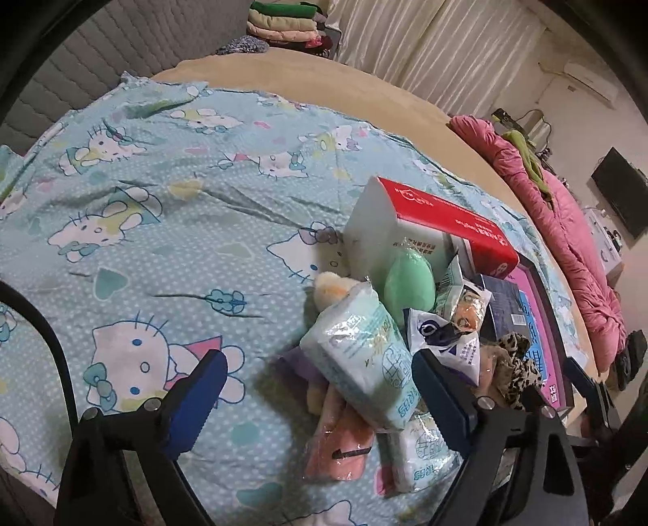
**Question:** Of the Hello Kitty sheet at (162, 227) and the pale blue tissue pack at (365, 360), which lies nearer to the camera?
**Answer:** the pale blue tissue pack

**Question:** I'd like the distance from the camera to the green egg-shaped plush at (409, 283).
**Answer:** 17 cm

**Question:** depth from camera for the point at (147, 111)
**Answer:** 25 cm

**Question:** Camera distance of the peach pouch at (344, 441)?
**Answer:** 12 cm

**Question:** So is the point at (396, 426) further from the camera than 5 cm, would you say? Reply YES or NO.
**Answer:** YES

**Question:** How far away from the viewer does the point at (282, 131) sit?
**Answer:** 35 cm

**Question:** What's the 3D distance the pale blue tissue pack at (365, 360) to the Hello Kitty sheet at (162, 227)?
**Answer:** 20 cm

